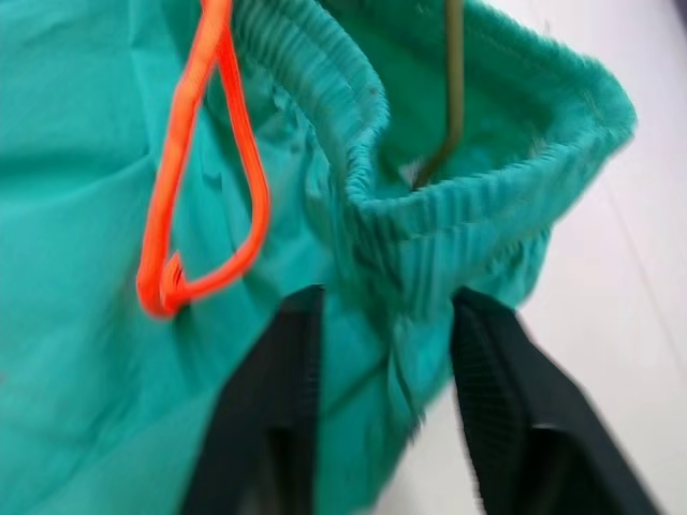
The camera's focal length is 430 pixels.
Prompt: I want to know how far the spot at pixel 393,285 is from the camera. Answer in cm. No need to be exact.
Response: The depth is 8cm.

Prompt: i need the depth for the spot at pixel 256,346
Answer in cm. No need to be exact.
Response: About 7cm from the camera.

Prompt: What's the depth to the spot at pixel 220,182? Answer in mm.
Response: 132mm.

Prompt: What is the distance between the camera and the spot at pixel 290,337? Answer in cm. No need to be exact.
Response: Roughly 7cm from the viewpoint.

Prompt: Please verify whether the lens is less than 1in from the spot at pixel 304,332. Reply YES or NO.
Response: NO

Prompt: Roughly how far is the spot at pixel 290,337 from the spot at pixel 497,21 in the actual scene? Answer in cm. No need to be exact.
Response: Just about 9cm.

